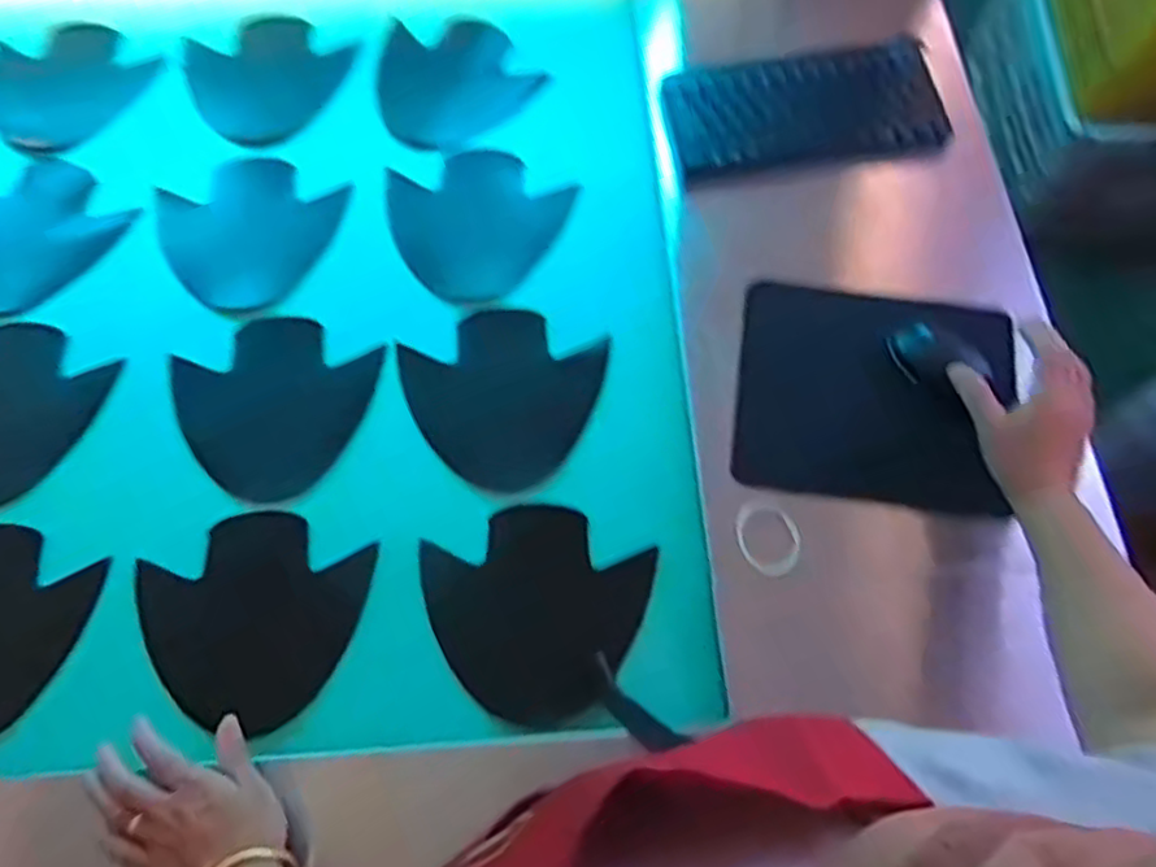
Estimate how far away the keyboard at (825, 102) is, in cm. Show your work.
Edge pixels: (668, 132), (938, 91)
Real size ≈ 28.1 cm
Apparent size = √((938 − 668)² + (132 − 91)²) = 273 px
Focal length ≈ 810 px
Depth = focal length × real size ÷ apparent size = 810 × 28.1 ÷ 273 = 83.4 cm
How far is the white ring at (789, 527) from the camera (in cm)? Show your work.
Edge pixels: (768, 503), (768, 577)
Real size ≈ 6.2 cm
Apparent size = 577 − 503 = 74 px
Depth = focal length × real size ÷ apparent size = 810 × 6.2 ÷ 74 = 67.9 cm
